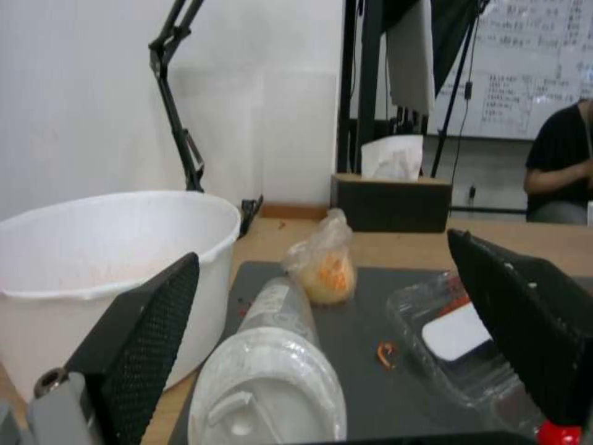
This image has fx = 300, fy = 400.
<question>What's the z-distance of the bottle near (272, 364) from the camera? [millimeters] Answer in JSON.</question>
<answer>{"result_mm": 155}</answer>
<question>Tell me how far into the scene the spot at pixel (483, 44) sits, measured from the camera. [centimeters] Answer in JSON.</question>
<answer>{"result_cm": 219.8}</answer>
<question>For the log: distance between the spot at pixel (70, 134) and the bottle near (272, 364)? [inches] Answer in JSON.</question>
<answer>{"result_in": 31.6}</answer>
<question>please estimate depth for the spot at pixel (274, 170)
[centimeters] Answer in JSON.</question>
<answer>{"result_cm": 66.5}</answer>
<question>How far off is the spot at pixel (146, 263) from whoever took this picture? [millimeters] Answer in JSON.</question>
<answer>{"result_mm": 395}</answer>
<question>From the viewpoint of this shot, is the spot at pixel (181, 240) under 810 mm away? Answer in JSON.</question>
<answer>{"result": true}</answer>
